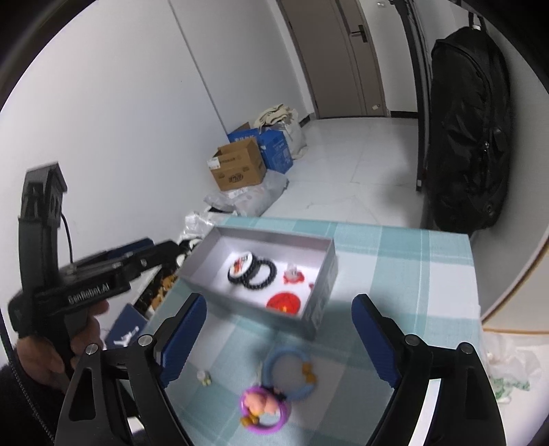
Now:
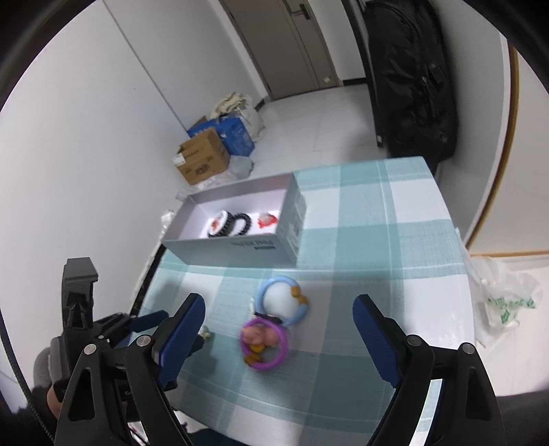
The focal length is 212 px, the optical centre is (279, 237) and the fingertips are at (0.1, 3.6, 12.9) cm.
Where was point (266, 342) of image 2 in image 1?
[265, 410]
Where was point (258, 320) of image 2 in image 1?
[262, 390]
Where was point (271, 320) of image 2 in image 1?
[275, 394]
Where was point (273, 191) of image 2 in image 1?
[306, 250]
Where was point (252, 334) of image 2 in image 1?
[253, 400]
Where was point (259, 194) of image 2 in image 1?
[291, 248]
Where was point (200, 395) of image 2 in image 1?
[190, 432]
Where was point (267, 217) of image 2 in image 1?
[294, 275]
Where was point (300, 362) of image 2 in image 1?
[295, 434]
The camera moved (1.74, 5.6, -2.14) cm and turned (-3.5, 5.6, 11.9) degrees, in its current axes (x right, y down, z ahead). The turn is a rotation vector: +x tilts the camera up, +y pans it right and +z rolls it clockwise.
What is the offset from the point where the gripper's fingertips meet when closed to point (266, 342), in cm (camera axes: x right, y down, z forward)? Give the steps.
In image 1: (265, 410)
Lens distortion: too large to triangulate
Depth by eye ~ 18.0 cm
Right of the camera ~ -1.3 cm
Down from the camera ~ 9.7 cm
Offset = (right, down, depth) - fingertips = (-1.3, 9.7, 18.0) - (0.1, 3.6, 12.9) = (-1.4, 6.1, 5.1) cm
Between the fingers? no
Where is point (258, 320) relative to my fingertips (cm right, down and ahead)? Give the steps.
In image 1: (262, 390)
Lens distortion: too large to triangulate
Depth by eye ~ 18.9 cm
Right of the camera ~ -2.0 cm
Down from the camera ~ 7.8 cm
Offset = (right, down, depth) - fingertips = (-2.0, 7.8, 18.9) - (0.1, 3.6, 12.9) = (-2.1, 4.2, 6.0) cm
Between the fingers? no
